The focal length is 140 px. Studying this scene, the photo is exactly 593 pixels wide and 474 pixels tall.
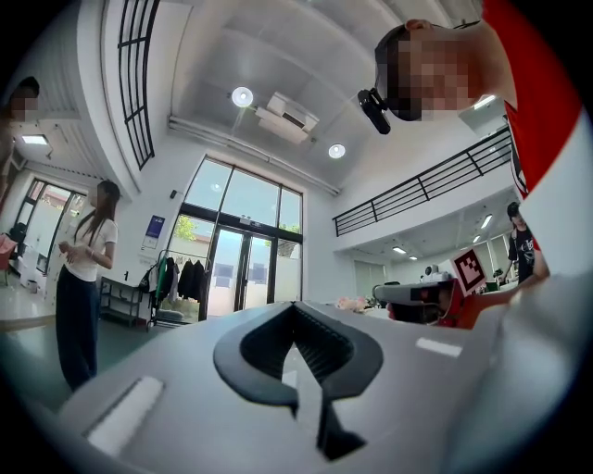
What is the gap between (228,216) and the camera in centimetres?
332.6

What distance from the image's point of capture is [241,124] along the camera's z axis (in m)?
3.610

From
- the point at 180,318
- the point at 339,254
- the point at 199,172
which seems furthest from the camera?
the point at 339,254

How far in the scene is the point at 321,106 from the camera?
3.390m

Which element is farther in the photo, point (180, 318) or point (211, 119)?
point (211, 119)

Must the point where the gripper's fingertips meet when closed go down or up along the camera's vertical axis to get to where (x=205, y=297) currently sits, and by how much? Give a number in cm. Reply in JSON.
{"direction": "down", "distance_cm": 129.8}

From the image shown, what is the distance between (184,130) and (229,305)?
4682mm

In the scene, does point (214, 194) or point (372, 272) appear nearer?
point (214, 194)

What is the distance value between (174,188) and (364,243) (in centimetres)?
537.0

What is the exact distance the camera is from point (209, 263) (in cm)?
280.0

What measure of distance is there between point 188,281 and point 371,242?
4745 mm

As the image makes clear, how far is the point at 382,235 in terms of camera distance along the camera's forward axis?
3.602 meters

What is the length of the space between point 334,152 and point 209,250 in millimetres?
4428

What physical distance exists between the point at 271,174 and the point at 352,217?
3.082m

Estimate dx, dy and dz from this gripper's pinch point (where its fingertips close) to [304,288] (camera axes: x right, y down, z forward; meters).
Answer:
(0.255, 1.484, 3.757)

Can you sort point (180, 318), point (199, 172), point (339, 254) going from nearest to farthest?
point (180, 318)
point (199, 172)
point (339, 254)

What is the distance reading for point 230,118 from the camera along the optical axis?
3382mm

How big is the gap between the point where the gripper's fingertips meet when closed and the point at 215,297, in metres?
3.431

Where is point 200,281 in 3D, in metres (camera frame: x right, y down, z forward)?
(-1.759, 0.874, 2.245)

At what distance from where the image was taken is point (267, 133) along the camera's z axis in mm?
4038

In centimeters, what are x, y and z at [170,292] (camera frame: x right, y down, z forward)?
(-218.6, 100.0, 186.0)

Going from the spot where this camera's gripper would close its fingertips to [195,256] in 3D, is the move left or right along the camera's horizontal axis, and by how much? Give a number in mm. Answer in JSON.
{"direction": "left", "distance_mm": 2139}

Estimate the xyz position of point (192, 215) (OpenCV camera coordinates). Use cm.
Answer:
(-240.6, -46.5, 283.1)

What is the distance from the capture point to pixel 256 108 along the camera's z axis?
112.03 inches

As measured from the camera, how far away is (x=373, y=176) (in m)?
4.158

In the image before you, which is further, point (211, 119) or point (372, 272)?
point (372, 272)

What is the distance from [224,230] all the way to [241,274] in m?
1.173
